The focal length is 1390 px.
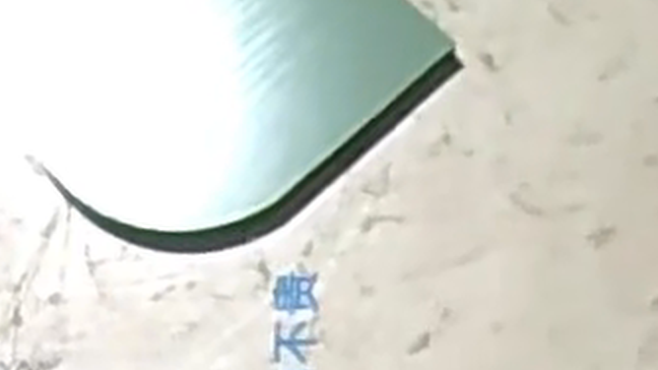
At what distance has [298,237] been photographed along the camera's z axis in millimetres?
617

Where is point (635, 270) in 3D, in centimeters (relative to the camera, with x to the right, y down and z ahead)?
(13.1, 3.7, 60.2)

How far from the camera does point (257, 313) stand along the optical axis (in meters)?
0.60

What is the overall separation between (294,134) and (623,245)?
15.3 centimetres

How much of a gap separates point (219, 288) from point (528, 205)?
0.14m

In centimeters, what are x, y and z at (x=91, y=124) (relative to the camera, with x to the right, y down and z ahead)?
(-11.0, -2.8, 63.7)

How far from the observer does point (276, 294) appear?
60.7 cm

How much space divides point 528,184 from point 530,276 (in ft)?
0.14

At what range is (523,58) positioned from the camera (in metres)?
0.64

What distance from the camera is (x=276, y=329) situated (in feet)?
1.98

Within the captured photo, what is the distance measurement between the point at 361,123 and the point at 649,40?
0.14 metres

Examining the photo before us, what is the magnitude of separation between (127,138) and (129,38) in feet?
0.17

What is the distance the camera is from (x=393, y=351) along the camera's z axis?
59.6 centimetres

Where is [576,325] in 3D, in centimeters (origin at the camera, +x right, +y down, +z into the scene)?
(10.5, 6.0, 59.5)

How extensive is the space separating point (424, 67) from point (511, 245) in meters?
0.09

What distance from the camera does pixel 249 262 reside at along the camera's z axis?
2.014ft

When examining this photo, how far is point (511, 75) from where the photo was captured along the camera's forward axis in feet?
2.09

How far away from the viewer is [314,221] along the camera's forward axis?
0.62 meters
